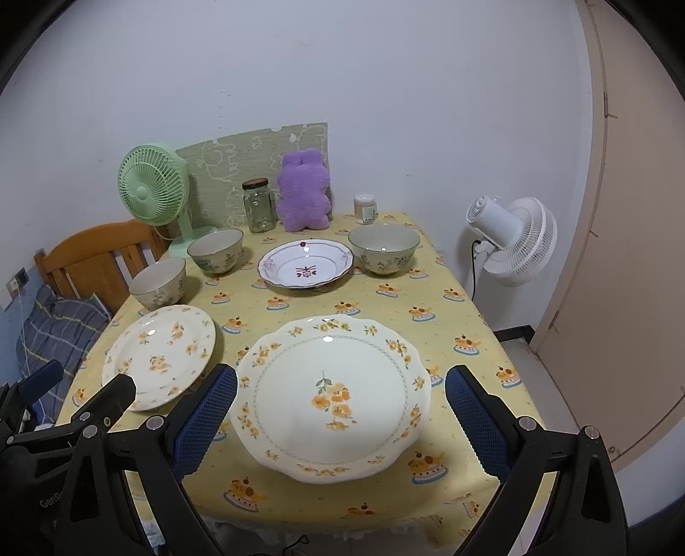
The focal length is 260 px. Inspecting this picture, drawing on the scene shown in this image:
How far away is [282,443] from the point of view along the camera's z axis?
228mm

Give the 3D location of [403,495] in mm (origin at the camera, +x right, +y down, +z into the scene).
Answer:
(58, 187, 185)

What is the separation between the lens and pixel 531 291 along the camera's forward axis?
102.6 centimetres

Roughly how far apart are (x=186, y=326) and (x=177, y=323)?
23mm

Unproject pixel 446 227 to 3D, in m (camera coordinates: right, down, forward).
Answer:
(0.355, -0.219, 0.814)

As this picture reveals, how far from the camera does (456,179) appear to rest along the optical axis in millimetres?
720

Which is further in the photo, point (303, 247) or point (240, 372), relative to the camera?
point (303, 247)

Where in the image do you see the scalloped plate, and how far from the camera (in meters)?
(331, 396), 0.280 meters

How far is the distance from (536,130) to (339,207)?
0.775 m

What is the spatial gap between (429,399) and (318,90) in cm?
73.5

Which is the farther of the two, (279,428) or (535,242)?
(535,242)

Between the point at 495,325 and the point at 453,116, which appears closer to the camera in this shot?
the point at 453,116

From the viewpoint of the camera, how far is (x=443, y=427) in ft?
0.789

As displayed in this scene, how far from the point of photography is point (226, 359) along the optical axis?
0.335 m

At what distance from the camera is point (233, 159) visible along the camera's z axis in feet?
2.101

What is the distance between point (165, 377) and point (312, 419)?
21.8 centimetres

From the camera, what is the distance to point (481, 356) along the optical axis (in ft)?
1.027

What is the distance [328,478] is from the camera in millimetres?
179
